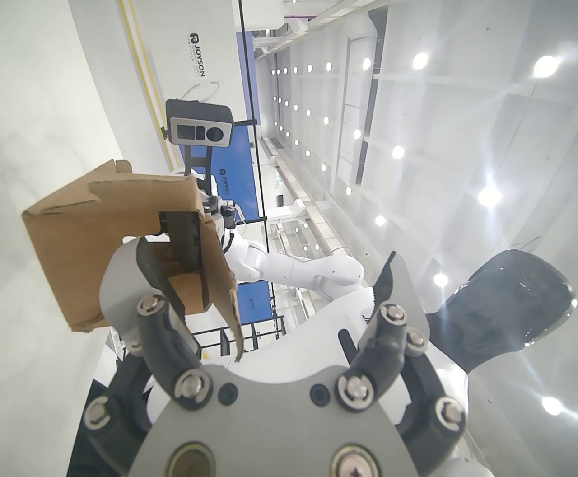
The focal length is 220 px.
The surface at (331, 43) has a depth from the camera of 4955 millimetres.
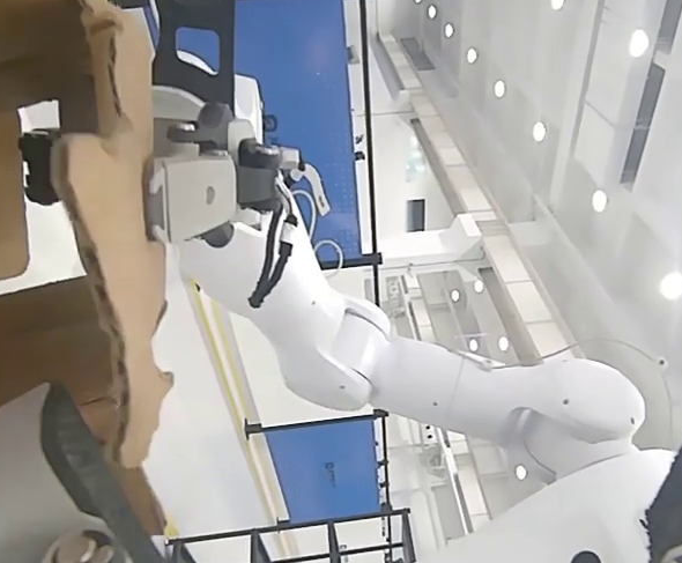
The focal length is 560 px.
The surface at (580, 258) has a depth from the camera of 5777 millimetres.
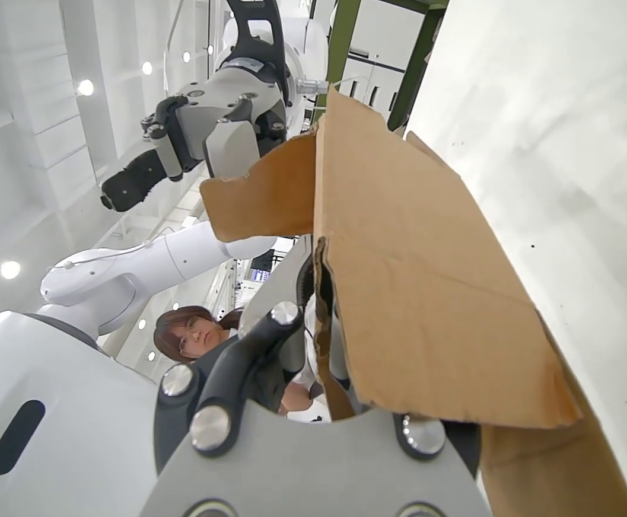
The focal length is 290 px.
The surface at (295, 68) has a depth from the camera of 228 millimetres.
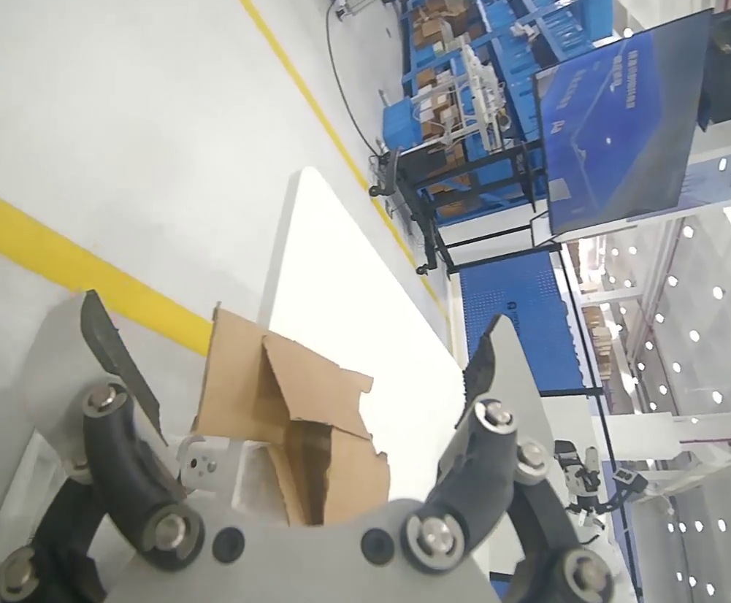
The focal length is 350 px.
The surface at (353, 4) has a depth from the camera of 2518 millimetres.
